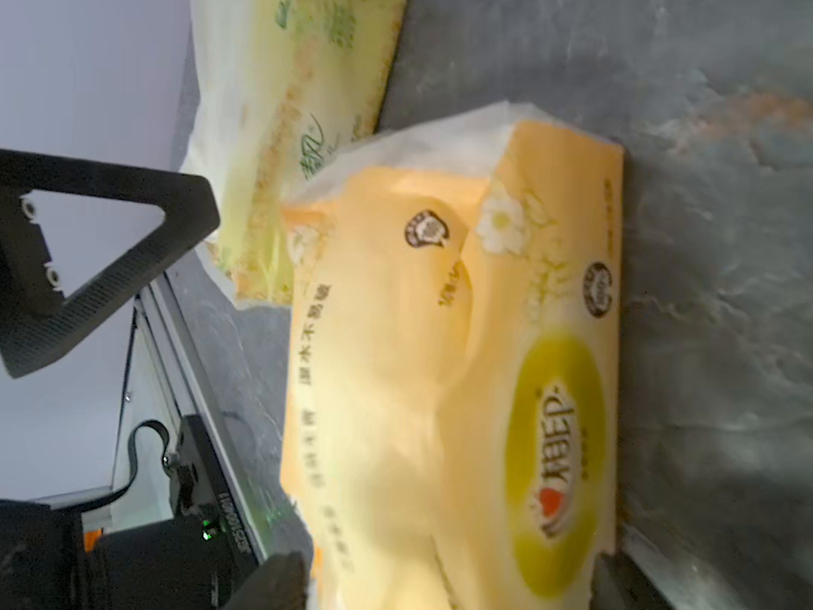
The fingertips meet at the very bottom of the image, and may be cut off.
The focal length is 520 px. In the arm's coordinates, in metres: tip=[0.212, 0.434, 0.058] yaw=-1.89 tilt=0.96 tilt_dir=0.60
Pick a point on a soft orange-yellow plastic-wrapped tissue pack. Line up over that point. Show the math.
Soft orange-yellow plastic-wrapped tissue pack: pixel (452, 235)
Where the gripper would land: (588, 528)
Error right in the picture ≈ 0.008 m (measured in the arm's xy plane; from this camera angle, the point appears left of the landing spot)
Error up in the picture ≈ 0.059 m
Picture right, in the arm's axes = (cos(yaw), sin(yaw)) = (cos(-1.89), sin(-1.89)) = (-0.314, -0.949)
Picture up, in the arm's axes = (-sin(yaw), cos(yaw)) = (0.949, -0.314)
Move = error right * picture right + error up * picture up = 0.008 * (-0.314, -0.949) + 0.059 * (0.949, -0.314) = (0.053, -0.026) m
Target = tip + move = (0.212, 0.434) + (0.053, -0.026) = (0.265, 0.408) m
Length of the move = sqrt(0.053^2 + (-0.026)^2) = 0.059 m
Already lined up (within 0.02 m)? 0.059 >= 0.02, so no
